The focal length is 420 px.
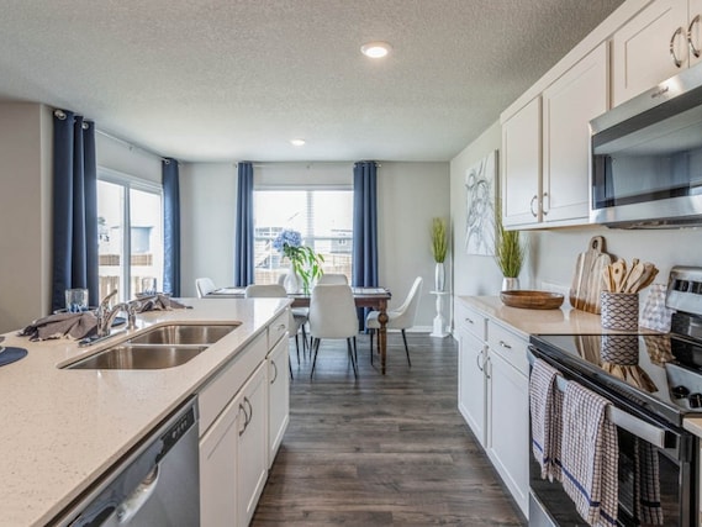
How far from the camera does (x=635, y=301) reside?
1.73 meters

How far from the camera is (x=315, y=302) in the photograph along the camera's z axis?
3.87 metres

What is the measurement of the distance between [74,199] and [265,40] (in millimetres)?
2514

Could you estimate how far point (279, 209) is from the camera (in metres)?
6.01

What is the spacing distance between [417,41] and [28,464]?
8.12ft

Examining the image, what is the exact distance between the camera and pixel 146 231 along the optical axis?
5421mm

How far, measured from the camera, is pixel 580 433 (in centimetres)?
122

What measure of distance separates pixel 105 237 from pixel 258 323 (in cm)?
351

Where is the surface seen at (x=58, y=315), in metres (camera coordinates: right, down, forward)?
(-1.21, 0.21, 1.72)

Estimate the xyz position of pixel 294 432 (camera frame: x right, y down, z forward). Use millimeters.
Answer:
(-374, 1109, 2750)

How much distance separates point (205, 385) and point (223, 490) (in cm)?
42

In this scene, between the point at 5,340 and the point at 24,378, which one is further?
the point at 5,340

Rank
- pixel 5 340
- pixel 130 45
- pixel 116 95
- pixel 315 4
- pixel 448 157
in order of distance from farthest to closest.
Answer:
pixel 448 157 → pixel 116 95 → pixel 130 45 → pixel 315 4 → pixel 5 340

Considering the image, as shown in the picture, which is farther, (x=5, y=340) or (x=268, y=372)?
(x=268, y=372)

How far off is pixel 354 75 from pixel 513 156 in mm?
1182

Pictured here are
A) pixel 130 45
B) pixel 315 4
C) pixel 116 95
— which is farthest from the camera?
pixel 116 95

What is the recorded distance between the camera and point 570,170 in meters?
1.98

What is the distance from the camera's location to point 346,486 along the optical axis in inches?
84.6

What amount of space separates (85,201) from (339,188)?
315 cm

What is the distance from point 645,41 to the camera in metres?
1.51

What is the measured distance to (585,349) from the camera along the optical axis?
1.44 meters

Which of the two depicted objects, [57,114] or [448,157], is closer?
[57,114]

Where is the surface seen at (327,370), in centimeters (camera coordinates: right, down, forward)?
(-23, 105, 412)
